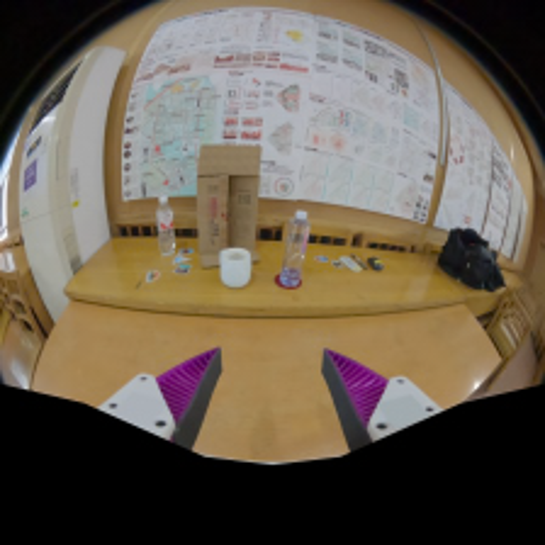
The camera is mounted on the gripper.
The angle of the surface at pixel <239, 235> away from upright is 0°.
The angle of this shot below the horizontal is 32°.
